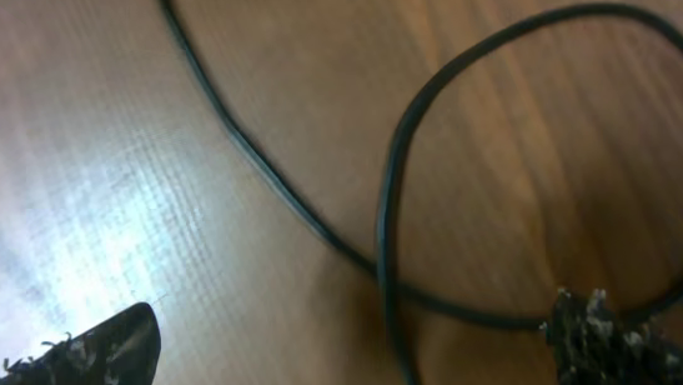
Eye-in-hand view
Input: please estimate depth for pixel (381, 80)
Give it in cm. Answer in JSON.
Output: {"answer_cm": 17.2}
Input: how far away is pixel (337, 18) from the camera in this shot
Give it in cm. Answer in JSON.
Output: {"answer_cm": 17.4}
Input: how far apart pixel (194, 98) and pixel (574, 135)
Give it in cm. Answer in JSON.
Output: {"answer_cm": 16.3}
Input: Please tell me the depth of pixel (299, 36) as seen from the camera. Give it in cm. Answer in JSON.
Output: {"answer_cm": 17.3}
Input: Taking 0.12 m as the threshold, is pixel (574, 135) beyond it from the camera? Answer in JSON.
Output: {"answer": true}
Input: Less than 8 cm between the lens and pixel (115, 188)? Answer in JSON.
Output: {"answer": false}
